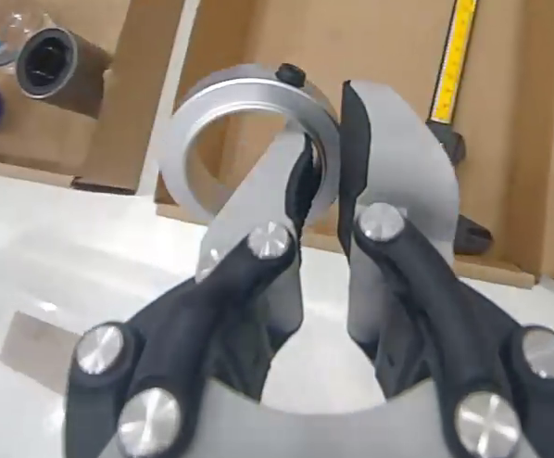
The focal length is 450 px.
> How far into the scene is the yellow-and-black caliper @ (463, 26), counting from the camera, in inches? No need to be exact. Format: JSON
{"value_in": 11}
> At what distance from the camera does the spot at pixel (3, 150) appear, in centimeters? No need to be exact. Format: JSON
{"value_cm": 38}
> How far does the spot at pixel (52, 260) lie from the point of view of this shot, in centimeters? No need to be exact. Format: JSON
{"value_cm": 37}
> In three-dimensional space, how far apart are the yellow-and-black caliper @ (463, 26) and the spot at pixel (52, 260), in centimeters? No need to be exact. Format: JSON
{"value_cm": 35}
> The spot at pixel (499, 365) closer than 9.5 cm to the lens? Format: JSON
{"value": true}
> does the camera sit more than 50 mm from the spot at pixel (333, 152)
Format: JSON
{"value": true}
